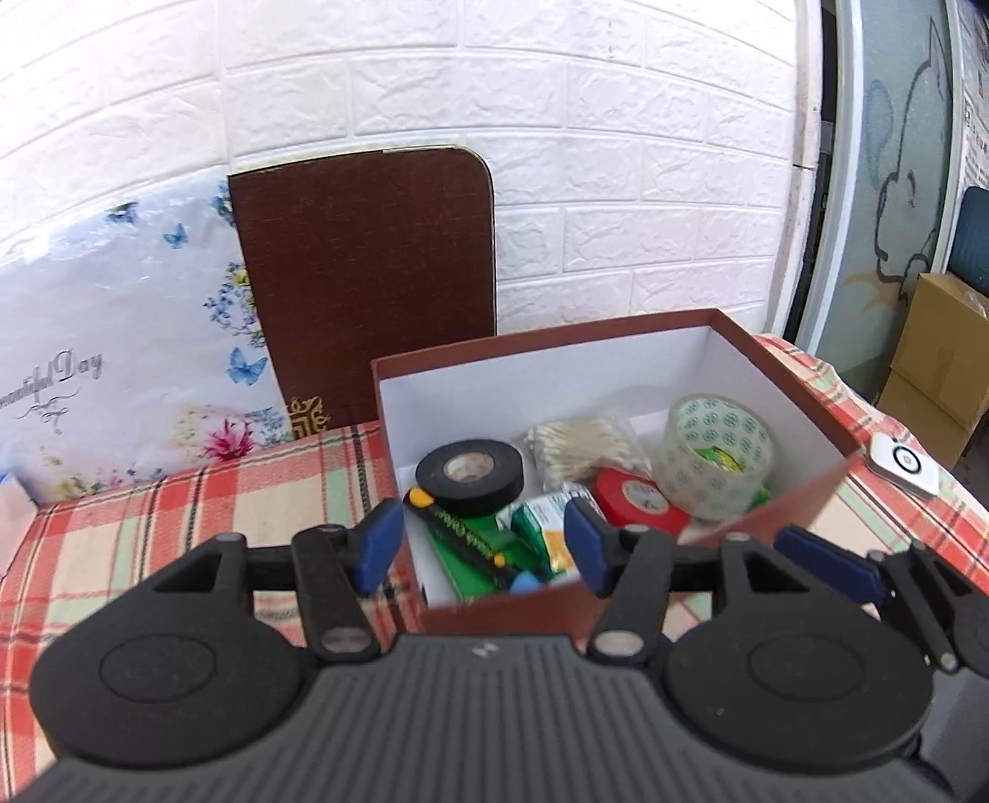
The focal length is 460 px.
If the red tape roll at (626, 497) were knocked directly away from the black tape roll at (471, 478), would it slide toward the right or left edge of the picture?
Right
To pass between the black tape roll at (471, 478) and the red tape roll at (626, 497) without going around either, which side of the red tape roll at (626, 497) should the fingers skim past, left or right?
Left
